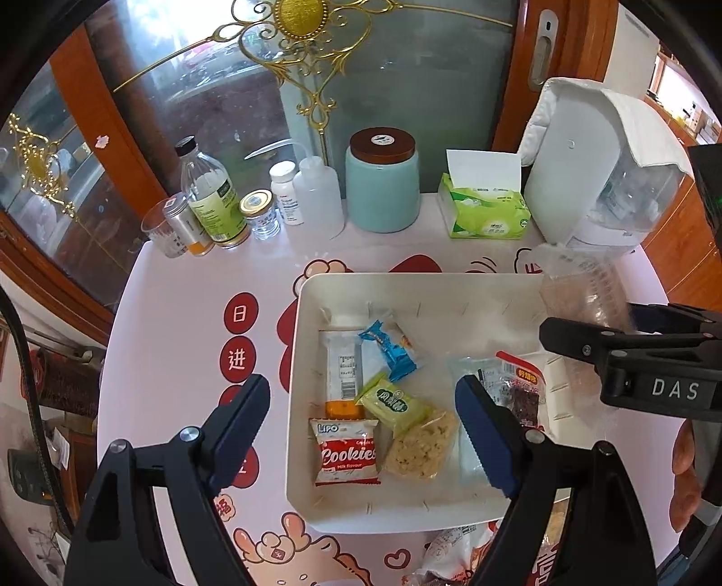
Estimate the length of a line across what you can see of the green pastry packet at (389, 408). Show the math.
Actual size: about 3.8 cm
Endpoints: (379, 420), (404, 391)
Size in the image = sqrt((404 - 379)^2 + (420 - 391)^2) = 38 px
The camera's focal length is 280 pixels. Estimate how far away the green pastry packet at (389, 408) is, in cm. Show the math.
Distance = focal length * actual size / size in the image = 280 * 3.8 / 38 = 28.0 cm
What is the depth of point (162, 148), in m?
0.314
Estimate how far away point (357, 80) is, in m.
0.292
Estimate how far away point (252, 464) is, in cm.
26.7
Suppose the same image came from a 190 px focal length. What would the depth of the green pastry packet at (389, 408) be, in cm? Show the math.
Distance = focal length * actual size / size in the image = 190 * 3.8 / 38 = 19.0 cm
